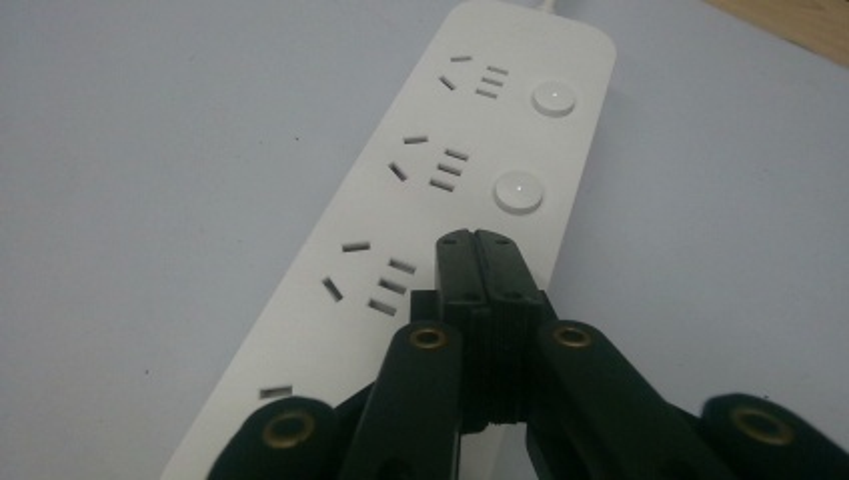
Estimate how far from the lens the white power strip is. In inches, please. About 5.6 inches.
